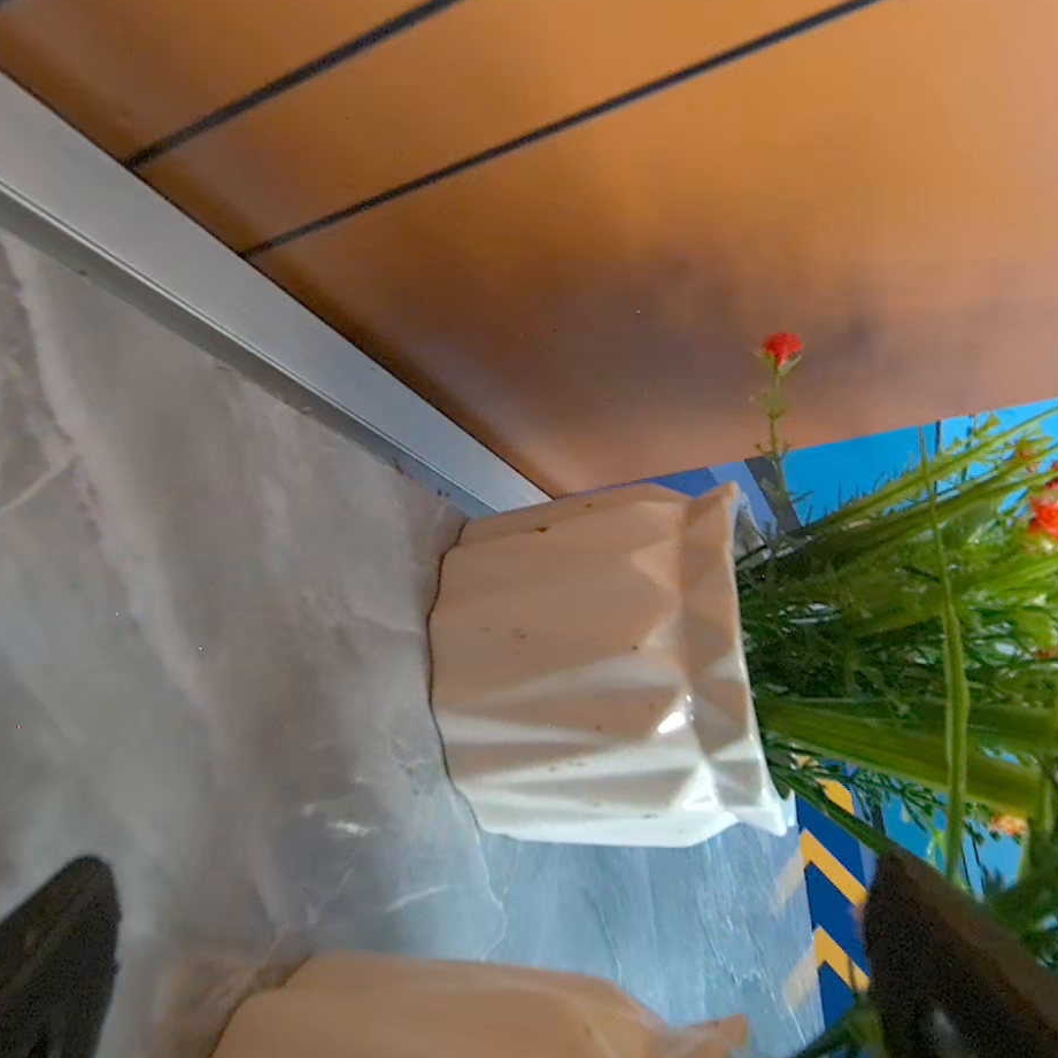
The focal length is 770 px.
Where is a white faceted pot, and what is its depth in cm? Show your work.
Location: (585, 622)
Edge pixels: (432, 704), (742, 654)
Apparent size = sqrt((742 - 432)^2 + (704 - 654)^2) = 314 px
True size: about 7.9 cm
Depth = focal length * true size / apparent size = 770 * 7.9 / 314 = 19.4 cm
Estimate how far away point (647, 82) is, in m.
0.155
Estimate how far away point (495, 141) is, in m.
0.169
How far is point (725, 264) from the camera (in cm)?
21.1
